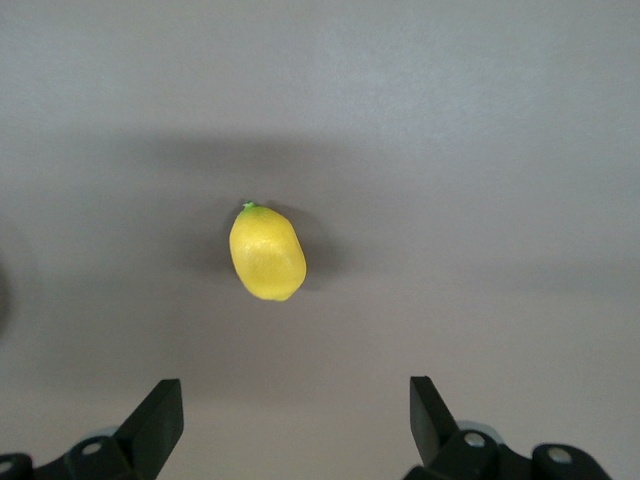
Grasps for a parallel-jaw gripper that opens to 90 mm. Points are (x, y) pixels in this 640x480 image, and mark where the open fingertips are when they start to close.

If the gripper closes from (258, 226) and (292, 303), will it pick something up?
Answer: No

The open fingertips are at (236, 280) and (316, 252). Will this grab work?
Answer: Yes

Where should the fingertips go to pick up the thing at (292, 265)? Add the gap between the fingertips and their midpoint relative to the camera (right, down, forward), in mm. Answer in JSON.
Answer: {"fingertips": [[230, 265], [306, 233]], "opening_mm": 78, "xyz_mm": [-50, 8, 353]}

